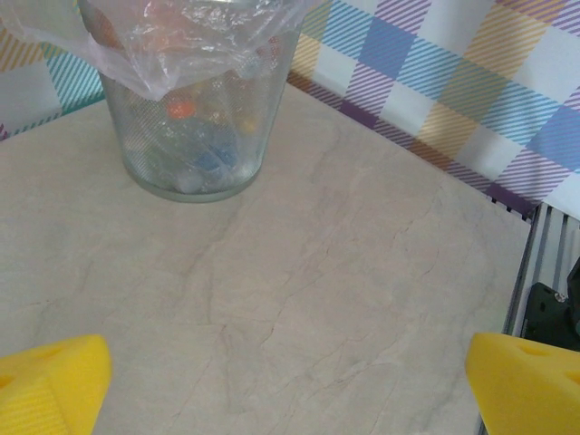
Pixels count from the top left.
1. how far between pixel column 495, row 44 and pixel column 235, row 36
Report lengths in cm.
47.9 cm
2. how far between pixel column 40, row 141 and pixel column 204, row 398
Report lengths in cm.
43.5 cm
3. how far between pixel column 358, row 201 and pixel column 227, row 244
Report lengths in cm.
22.5 cm
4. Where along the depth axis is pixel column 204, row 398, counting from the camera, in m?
0.348 m
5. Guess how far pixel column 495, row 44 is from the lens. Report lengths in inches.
22.4 in
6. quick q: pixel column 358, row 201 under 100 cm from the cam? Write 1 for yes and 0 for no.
1
